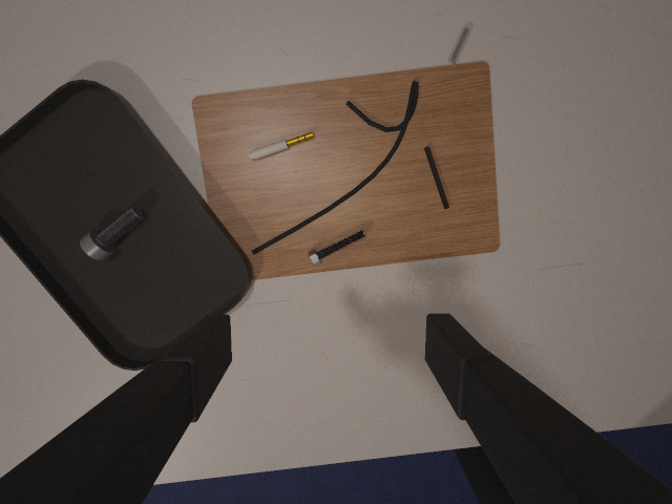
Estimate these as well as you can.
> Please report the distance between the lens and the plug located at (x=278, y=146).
About 40.3 cm.
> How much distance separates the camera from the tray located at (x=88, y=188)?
About 41.5 cm.
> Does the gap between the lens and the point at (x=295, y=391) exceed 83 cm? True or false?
False.
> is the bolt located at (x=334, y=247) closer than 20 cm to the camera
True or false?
False.
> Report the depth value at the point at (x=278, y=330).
About 44.3 cm.
